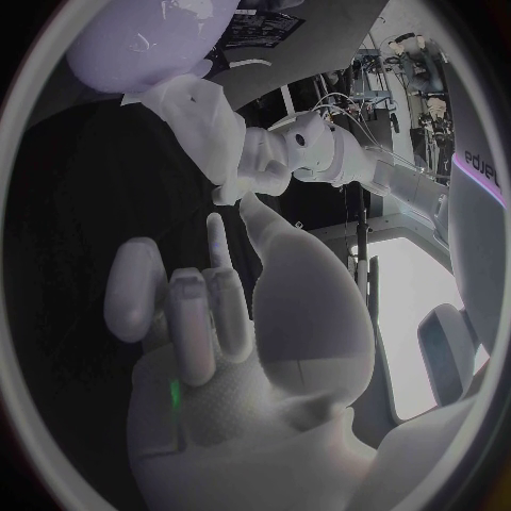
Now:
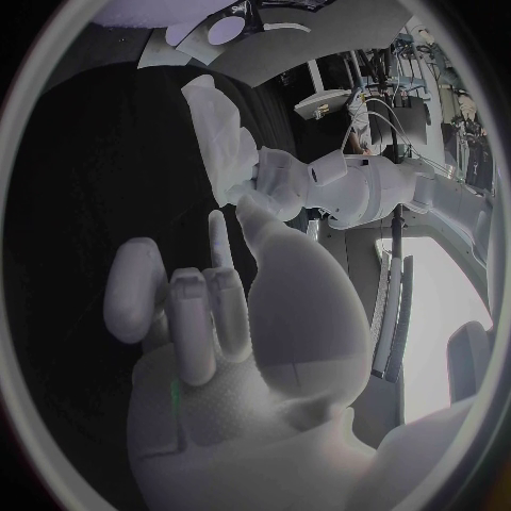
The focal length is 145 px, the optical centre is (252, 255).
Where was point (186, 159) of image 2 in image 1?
[164, 184]
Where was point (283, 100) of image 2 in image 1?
[258, 122]
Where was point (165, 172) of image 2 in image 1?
[144, 197]
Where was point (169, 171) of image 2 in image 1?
[148, 196]
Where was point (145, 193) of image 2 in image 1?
[126, 216]
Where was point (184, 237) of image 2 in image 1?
[163, 258]
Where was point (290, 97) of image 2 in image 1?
[264, 119]
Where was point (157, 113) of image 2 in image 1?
[137, 140]
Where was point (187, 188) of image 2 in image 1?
[165, 212]
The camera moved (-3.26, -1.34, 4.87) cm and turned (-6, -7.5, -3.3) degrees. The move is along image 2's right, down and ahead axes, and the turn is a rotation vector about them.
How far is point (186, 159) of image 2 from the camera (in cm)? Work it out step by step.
Match in image 1: (164, 184)
Lens distortion: too large to triangulate
Estimated depth: about 55.6 cm
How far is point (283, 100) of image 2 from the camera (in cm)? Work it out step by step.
Match in image 1: (258, 122)
Lens distortion: too large to triangulate
Estimated depth: about 179.2 cm
